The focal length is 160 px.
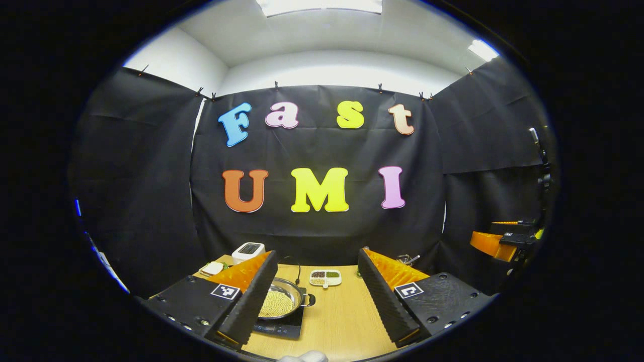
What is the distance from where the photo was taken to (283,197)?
93.4 cm

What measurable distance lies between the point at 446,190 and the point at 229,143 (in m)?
1.558

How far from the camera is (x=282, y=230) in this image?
3.021 feet

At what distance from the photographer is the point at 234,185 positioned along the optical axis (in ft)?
3.028

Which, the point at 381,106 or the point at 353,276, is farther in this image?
the point at 381,106

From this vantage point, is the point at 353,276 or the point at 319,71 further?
the point at 319,71

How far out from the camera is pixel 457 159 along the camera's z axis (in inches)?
30.67

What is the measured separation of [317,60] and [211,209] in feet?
5.318

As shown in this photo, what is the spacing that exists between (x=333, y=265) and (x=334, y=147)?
85.7 cm

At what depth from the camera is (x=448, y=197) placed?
0.867 m

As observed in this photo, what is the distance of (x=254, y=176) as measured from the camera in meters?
0.933

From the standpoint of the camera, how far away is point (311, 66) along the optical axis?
1053mm

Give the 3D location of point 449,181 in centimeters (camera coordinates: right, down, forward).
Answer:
(90.1, -0.7, 86.8)

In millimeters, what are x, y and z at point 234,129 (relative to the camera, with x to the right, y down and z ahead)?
(-593, -411, 938)

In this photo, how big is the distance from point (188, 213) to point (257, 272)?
112.2cm

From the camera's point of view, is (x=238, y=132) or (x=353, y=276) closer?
(x=353, y=276)

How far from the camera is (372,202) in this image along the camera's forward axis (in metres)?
0.944

